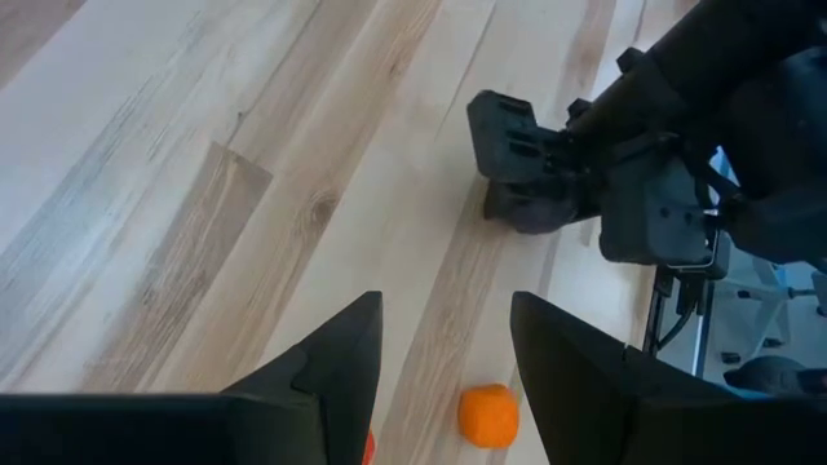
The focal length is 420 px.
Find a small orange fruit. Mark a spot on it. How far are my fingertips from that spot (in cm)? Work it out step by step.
Where the fingertips would meet: pixel (455, 310), depth ≈ 11.0 cm
Small orange fruit: pixel (489, 407), depth ≈ 27.5 cm
Ahead = object depth - fingertip depth = 27.5 - 11.0 = 16.5 cm
Right of the fingertips ≈ 3.8 cm
Down from the fingertips ≈ 9.4 cm
Total distance = √(ahead² + right² + down²) = √(16.5² + 3.8² + 9.4²) = 19.4 cm
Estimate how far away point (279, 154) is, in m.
0.265
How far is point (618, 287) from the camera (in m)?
0.394
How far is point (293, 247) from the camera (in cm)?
26.0
